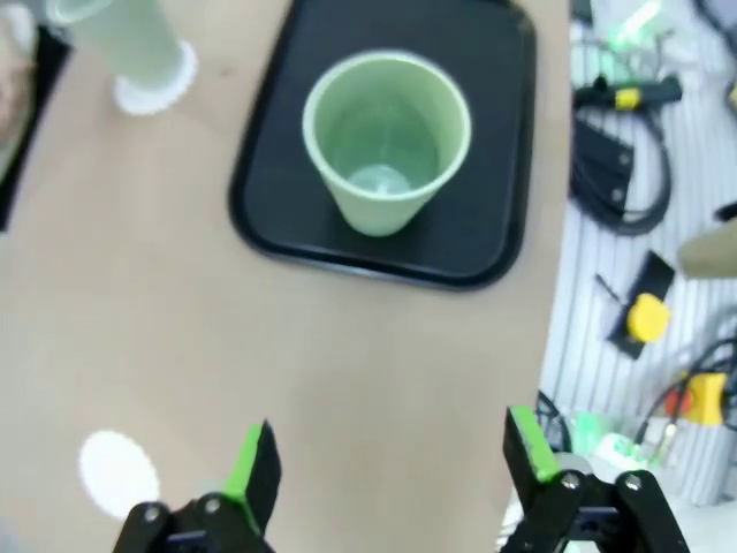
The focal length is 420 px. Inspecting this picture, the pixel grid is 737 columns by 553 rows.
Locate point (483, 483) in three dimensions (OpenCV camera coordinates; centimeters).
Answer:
(10.5, 18.4, 34.6)

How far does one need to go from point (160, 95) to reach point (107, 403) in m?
0.319

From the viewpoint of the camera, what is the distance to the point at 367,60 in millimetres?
206

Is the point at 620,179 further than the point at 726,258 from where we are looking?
Yes

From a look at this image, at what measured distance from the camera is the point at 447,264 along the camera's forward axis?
359 millimetres

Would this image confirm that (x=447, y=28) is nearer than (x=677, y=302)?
Yes

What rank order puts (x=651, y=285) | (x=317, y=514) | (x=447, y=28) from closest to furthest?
(x=317, y=514), (x=447, y=28), (x=651, y=285)

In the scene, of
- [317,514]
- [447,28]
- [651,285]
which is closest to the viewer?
[317,514]

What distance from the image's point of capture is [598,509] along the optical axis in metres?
0.081

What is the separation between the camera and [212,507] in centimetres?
8.7

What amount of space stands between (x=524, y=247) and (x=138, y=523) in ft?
1.169

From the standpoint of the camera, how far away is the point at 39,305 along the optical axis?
1.152 feet

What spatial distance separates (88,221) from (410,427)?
1.228 feet

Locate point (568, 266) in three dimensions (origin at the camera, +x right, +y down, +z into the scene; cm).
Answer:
(26.2, -2.1, 50.9)

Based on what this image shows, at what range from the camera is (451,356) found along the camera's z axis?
35.5cm

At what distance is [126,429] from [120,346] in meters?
0.082

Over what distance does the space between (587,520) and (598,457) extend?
46.6cm

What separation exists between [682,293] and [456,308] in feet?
1.401

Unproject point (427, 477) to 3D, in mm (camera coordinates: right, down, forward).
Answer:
(53, 175, 346)

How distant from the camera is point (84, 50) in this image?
14.79 inches

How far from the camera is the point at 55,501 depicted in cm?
33.4

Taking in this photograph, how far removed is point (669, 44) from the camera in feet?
1.616

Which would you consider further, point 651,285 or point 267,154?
point 651,285
